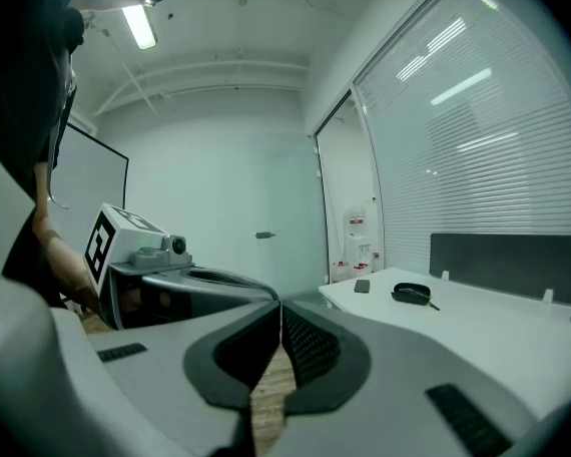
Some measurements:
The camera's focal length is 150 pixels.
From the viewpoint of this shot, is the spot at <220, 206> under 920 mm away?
No
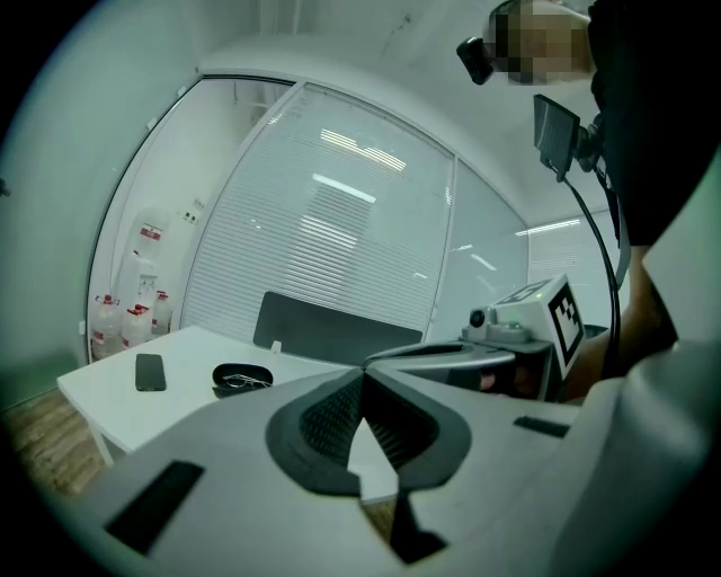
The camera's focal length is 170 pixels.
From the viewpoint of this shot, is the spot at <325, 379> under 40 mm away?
No
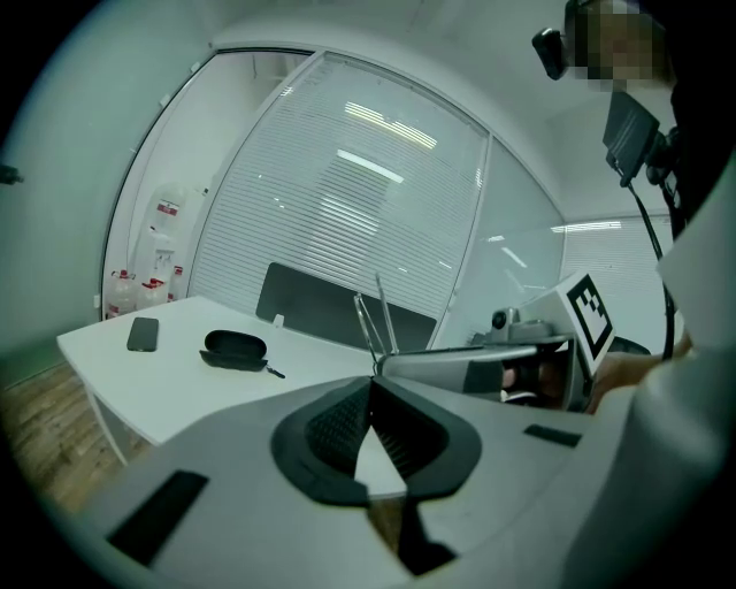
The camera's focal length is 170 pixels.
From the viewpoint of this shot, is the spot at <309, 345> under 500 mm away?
No
